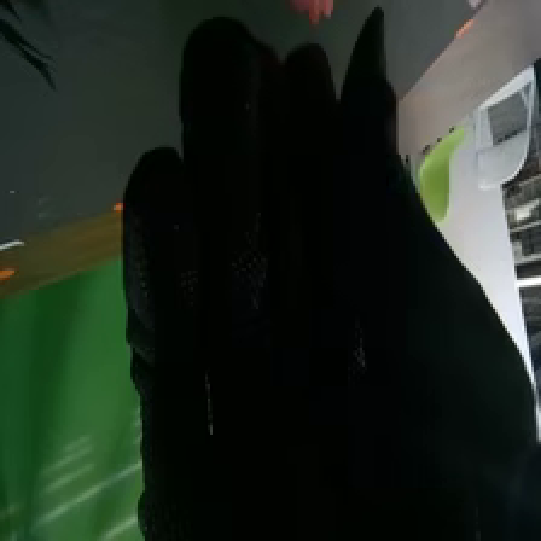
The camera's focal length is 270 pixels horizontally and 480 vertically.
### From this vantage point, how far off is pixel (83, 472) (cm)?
roughly 101.0 centimeters

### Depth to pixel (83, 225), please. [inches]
roughly 10.4 inches

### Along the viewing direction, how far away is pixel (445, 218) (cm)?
roughly 270.8 centimeters

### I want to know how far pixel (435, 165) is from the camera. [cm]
roughly 258.9 centimeters

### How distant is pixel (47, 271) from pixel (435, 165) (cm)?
roughly 296.4 centimeters

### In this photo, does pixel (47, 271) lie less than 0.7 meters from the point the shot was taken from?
yes

